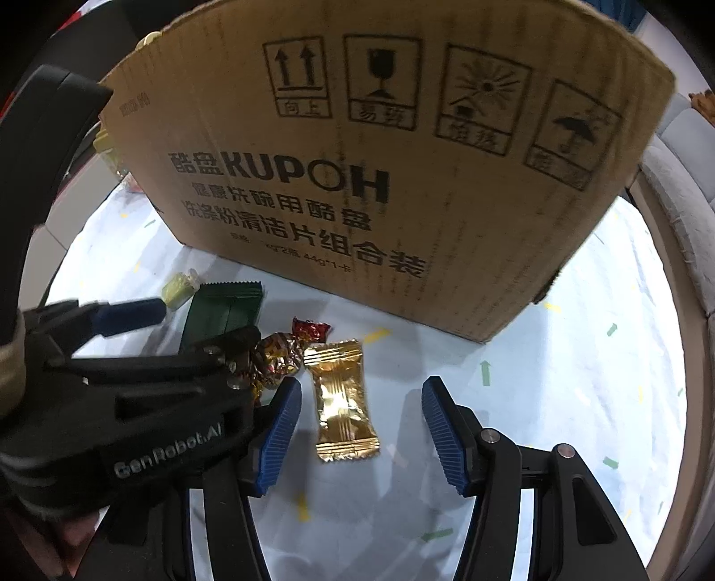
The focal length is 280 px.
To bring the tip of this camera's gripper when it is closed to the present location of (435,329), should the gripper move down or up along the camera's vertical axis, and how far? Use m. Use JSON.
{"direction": "up", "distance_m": 0.025}

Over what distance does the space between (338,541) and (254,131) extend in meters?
0.17

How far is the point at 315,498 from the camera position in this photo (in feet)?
0.36

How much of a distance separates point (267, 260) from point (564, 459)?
160 mm

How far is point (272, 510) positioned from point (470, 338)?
137 millimetres

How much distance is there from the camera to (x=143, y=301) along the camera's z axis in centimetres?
13.1

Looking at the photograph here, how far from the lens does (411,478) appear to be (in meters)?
0.11

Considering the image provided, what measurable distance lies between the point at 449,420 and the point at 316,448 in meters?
0.07

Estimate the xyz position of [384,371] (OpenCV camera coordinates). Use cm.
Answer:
(1.2, 3.2, 13.7)

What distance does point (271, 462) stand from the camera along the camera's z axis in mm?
70

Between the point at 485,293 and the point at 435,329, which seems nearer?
the point at 485,293

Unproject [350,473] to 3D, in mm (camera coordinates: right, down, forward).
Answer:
(-6, 79, 114)

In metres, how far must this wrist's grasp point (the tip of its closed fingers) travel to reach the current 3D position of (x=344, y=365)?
0.01

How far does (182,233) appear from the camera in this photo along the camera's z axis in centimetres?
16.0

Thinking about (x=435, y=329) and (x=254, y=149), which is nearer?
(x=254, y=149)

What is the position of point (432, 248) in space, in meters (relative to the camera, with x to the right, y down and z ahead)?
(0.024, -0.020, 0.088)

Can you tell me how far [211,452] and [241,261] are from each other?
0.13 meters

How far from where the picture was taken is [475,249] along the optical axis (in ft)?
0.26

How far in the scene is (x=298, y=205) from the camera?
0.09 meters

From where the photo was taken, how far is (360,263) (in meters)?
0.11

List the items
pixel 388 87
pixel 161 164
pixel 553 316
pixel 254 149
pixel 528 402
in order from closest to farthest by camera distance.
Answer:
pixel 388 87, pixel 254 149, pixel 161 164, pixel 528 402, pixel 553 316

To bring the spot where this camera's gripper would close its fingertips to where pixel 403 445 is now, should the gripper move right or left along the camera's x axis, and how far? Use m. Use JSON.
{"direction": "right", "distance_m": 0.019}

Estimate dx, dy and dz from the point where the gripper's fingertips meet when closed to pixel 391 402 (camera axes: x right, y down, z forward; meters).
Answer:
(0.014, 0.010, 0.000)

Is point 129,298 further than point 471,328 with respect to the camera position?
Yes

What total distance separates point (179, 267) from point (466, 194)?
0.654 feet

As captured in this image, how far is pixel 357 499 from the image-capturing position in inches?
4.24

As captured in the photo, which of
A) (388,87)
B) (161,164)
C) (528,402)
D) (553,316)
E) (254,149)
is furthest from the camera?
(553,316)
